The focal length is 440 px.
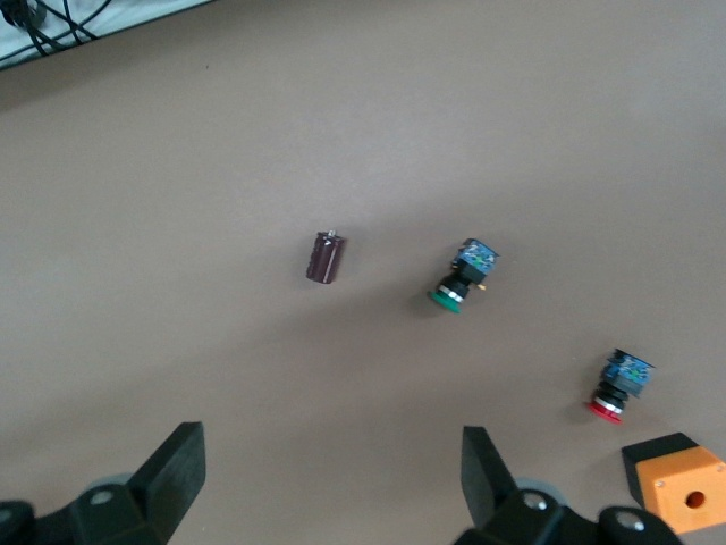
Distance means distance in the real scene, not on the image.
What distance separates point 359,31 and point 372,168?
14.1cm

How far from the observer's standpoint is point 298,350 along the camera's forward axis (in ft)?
1.675

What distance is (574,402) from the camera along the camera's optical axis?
51.8 centimetres

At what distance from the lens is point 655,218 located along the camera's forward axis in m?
0.482

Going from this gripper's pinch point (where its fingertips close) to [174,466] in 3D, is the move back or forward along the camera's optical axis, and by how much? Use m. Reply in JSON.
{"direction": "back", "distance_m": 0.038}

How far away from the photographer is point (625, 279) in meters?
0.493

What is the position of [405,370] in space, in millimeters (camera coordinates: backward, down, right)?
(-514, 113, 46)

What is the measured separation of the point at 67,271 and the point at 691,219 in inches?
27.77

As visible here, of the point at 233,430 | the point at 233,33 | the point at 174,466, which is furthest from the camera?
the point at 233,430

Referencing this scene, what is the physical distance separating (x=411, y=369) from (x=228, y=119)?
345mm

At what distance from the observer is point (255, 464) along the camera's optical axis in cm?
53.5

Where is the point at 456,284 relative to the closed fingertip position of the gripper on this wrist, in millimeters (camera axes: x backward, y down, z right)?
(-305, -49, 108)

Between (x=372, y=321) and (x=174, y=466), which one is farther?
(x=372, y=321)

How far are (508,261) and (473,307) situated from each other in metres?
0.064

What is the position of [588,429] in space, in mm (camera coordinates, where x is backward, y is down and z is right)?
(-523, 187, 267)

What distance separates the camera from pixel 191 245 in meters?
0.492

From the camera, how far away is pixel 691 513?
1.550ft

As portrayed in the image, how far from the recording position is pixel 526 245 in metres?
0.488

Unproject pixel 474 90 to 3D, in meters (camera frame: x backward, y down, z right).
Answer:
(-0.461, -0.194, 0.115)

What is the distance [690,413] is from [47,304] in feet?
2.523

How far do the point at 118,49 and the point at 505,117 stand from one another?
0.416 m

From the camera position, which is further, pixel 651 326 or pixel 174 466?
pixel 651 326

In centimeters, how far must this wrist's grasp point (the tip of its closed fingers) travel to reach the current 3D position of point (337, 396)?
36.6

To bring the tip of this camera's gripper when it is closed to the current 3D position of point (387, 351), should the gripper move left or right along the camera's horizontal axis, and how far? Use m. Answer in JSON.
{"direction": "right", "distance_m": 0.036}

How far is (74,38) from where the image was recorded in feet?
1.497

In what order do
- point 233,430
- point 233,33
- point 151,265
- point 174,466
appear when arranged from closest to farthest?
point 174,466 < point 233,33 < point 151,265 < point 233,430

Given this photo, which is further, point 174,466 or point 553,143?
point 553,143
